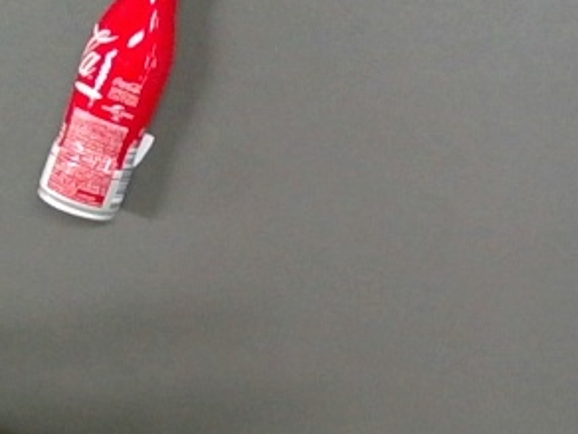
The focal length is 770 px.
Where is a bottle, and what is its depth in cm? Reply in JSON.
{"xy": [127, 56], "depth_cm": 46.3}
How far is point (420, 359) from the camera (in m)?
0.568
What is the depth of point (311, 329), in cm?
56.0
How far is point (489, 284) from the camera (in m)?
0.555
